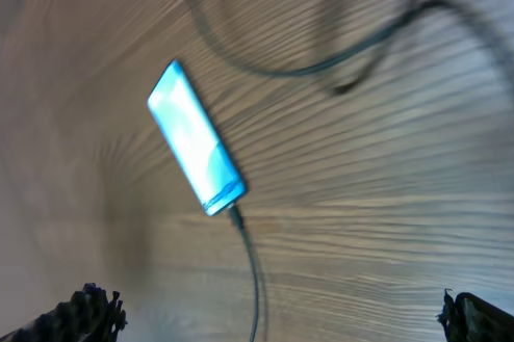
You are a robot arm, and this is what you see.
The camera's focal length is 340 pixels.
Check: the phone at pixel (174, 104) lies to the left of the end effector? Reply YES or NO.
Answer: YES
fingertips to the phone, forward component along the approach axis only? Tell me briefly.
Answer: About 29.2 centimetres along the axis.
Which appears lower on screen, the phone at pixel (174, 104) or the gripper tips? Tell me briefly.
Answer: The gripper tips are lower in the image.
